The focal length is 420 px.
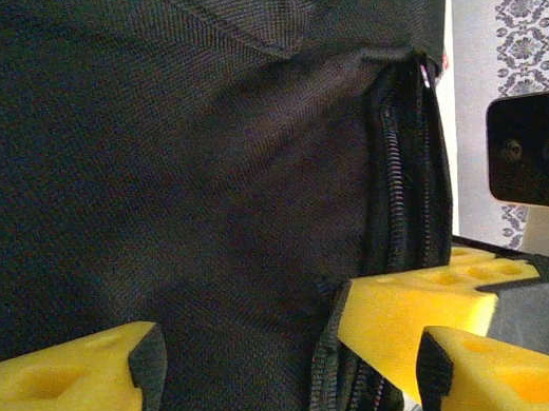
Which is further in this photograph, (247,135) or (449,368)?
(247,135)

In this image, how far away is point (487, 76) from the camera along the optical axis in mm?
610

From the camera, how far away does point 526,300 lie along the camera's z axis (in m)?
0.105

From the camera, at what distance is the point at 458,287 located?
0.357 feet

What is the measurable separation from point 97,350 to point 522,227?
0.655 metres

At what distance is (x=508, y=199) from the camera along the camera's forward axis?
0.527 feet

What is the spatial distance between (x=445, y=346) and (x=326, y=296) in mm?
47

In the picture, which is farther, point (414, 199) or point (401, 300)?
point (414, 199)

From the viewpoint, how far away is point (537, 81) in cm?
56.7

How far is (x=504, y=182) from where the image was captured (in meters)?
0.160

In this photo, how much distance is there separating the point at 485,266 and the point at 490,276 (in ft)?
0.039

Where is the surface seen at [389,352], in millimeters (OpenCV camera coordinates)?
(30, 38, 108)

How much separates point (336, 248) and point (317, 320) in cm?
2.3

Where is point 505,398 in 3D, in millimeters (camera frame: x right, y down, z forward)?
(34, 29, 61)

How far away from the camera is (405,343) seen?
10.6cm

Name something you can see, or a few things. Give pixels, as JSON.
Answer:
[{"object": "zip", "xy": [400, 201]}]

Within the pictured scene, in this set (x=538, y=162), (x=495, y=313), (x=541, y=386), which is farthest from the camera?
(x=538, y=162)

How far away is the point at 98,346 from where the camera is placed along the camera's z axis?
80mm
